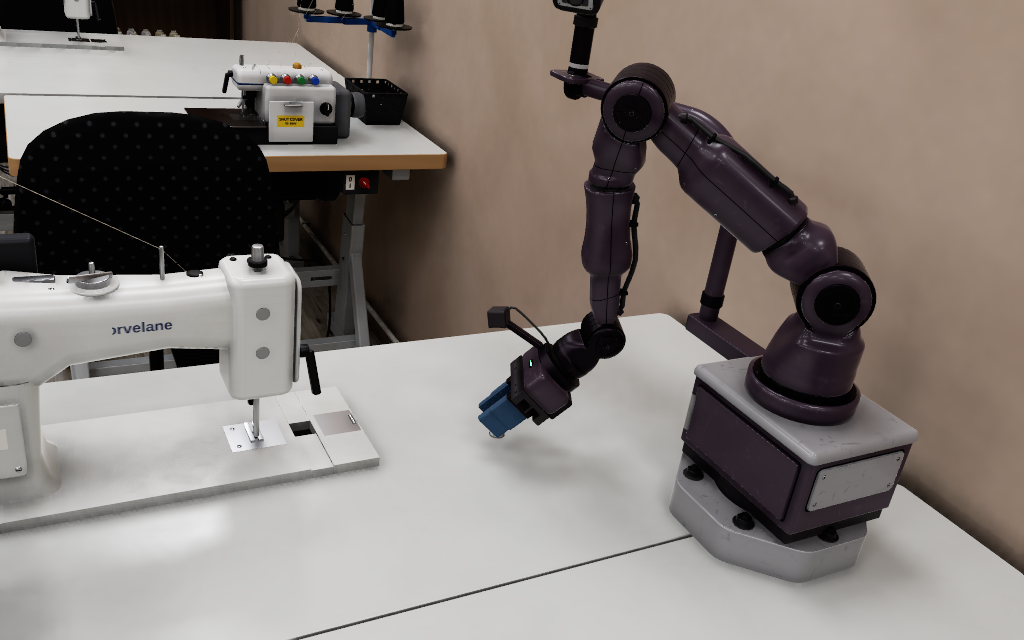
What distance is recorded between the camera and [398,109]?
264.7 centimetres

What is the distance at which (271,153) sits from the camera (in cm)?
226.1

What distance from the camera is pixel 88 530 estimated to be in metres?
0.96

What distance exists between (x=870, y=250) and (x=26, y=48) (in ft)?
9.18

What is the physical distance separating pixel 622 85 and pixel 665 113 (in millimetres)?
53

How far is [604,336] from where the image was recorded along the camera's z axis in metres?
1.10

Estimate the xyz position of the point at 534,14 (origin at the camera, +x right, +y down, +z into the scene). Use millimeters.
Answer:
(51, -691, 2038)

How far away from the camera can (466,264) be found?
2484 millimetres

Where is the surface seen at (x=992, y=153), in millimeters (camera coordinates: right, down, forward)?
(592, -205, 1109)

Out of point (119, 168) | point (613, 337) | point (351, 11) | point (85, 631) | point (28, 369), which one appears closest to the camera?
point (85, 631)

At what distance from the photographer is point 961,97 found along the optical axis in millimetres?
1139

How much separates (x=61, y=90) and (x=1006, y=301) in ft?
8.02

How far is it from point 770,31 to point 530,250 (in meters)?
0.88

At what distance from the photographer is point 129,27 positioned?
14.865 feet

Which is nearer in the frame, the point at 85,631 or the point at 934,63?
the point at 85,631

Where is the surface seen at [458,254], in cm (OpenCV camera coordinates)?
(-15.0, -18.3, 252.4)

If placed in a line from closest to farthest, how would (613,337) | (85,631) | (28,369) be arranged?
(85,631) → (28,369) → (613,337)

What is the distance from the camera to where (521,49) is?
210.5cm

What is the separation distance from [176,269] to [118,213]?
14.7 centimetres

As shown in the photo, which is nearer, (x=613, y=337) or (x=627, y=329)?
(x=613, y=337)

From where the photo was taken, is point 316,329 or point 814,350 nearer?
point 814,350

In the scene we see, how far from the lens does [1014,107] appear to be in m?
1.08

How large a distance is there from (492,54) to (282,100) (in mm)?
550
